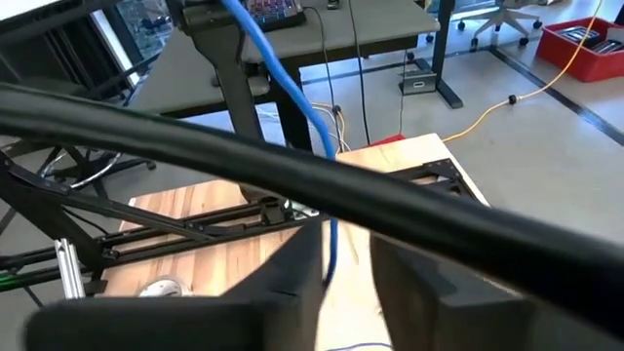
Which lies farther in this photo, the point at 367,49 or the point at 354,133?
the point at 354,133

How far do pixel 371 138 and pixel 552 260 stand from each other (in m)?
2.03

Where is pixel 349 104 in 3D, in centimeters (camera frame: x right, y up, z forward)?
(23.2, 52.5, 231.0)

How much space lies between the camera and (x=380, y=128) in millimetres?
2083

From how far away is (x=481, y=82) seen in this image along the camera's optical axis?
2306mm

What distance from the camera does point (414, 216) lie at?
0.04 m

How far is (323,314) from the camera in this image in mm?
495

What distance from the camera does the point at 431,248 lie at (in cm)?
4.3

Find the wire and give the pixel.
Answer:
(333, 235)

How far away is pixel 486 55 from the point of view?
8.480ft

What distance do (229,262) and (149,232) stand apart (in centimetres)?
19.4

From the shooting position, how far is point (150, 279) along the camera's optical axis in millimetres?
585

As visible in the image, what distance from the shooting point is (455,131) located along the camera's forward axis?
6.430 ft

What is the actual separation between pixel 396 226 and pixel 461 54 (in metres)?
3.05

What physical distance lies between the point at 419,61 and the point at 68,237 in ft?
8.41

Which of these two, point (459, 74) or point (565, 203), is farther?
point (459, 74)

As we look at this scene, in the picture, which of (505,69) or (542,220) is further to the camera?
(505,69)

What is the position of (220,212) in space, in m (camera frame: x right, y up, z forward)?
(-0.202, -0.074, 0.654)
